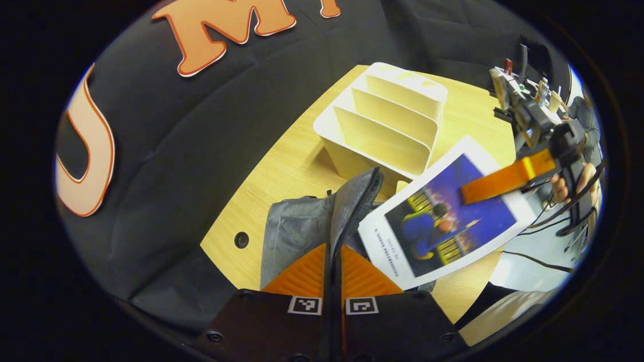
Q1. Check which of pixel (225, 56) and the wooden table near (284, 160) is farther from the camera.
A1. The more distant is the wooden table near (284, 160).

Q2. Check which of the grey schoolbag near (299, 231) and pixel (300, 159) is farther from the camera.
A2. The more distant is pixel (300, 159).

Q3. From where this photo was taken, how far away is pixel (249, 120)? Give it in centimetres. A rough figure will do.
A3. Roughly 46 cm.

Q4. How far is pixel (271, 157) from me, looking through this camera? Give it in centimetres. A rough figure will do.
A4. 59 cm.

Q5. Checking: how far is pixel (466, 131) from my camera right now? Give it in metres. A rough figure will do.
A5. 0.44 m or so.

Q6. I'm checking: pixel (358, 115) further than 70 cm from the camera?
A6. No

